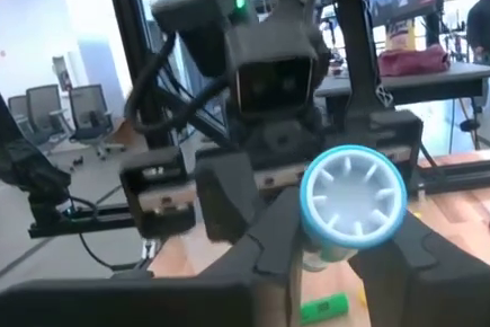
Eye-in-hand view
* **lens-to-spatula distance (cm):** not in frame
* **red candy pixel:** no red candy in this image
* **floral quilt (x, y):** not visible
